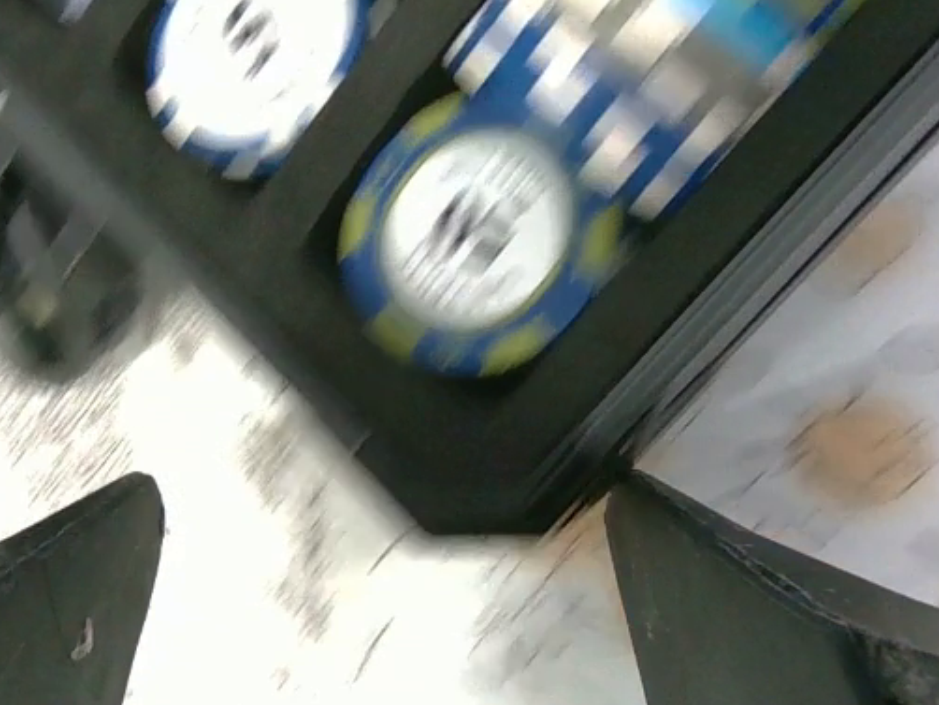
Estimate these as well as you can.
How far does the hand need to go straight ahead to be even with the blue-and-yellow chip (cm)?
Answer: 0.9 centimeters
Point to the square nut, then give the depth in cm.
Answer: Square nut not visible
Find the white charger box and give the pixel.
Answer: No white charger box in this image
